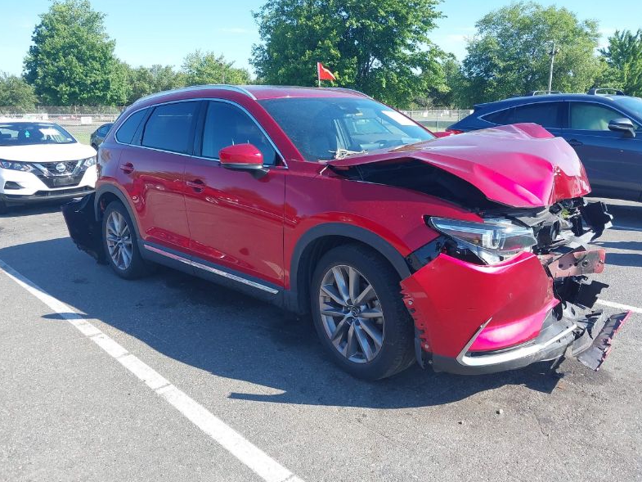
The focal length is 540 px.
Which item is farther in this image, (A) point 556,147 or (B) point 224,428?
(A) point 556,147

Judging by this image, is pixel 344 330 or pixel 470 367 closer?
pixel 470 367

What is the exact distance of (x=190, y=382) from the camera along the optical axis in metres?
3.53

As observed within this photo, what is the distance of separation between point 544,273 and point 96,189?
469 cm

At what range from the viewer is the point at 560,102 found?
27.7 feet

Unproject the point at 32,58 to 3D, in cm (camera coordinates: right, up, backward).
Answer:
(-3157, 1993, -5873)

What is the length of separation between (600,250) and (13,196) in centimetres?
941

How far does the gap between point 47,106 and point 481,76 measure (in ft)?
155

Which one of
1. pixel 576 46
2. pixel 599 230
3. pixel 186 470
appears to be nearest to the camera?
pixel 186 470

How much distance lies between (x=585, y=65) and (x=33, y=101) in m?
69.2

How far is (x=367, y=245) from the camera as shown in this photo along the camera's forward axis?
10.7ft

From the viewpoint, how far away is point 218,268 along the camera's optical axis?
431cm

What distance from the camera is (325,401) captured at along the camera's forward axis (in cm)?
325

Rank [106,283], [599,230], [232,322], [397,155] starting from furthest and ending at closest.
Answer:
[106,283] > [232,322] > [599,230] > [397,155]

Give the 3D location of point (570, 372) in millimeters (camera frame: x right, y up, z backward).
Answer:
(1621, -856, -3516)

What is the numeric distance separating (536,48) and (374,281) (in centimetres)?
5198

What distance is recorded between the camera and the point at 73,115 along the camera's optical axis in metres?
54.2

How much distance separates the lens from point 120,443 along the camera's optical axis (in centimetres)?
288

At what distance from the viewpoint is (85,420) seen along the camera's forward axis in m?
3.11

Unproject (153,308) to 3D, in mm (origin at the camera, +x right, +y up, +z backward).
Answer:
(-1519, -615, -4863)

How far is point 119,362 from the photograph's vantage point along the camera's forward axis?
12.5 ft

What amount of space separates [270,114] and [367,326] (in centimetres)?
175
